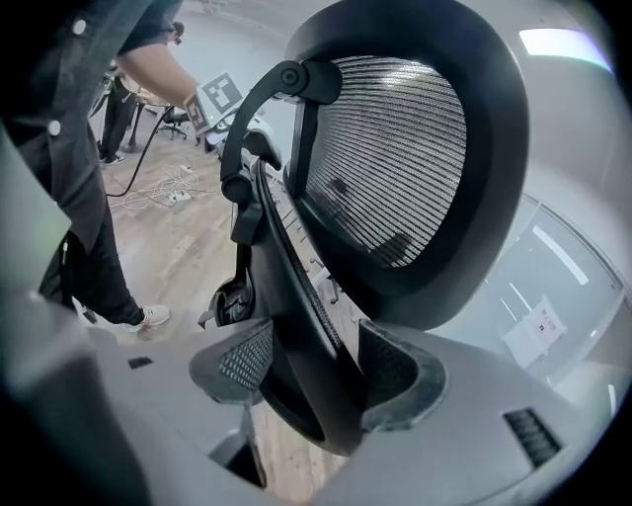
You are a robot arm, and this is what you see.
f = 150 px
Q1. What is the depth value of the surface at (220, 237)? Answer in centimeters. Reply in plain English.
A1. Approximately 125.1 centimeters.

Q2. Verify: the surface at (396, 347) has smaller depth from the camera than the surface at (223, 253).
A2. Yes

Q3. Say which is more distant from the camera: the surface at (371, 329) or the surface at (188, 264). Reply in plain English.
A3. The surface at (188, 264) is farther.

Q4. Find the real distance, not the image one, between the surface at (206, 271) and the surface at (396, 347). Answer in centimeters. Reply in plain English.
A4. Just about 123.7 centimeters.

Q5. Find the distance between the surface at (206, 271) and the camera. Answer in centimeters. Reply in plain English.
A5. It's 95.2 centimeters away.

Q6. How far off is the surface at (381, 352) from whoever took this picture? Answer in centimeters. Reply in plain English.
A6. The surface at (381, 352) sits about 7.8 centimeters away.

